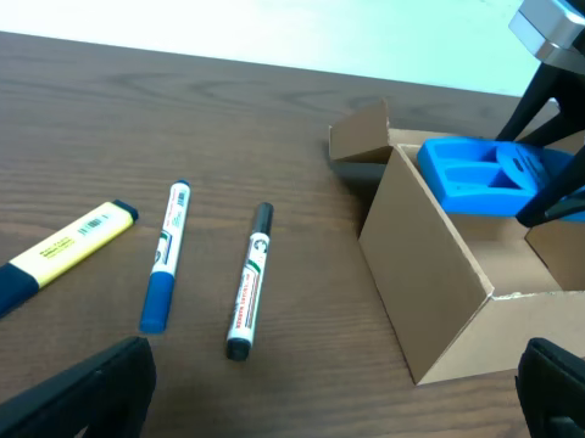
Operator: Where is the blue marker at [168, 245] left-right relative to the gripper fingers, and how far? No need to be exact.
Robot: Close to 5 inches left.
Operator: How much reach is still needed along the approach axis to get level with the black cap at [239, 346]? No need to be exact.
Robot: 4 inches along the approach axis.
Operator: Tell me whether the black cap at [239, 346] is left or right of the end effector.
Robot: That's left.
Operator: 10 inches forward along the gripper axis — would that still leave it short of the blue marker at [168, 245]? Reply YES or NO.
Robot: NO
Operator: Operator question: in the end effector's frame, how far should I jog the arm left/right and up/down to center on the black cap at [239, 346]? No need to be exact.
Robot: It's 2 inches left and 4 inches down in the gripper's frame.
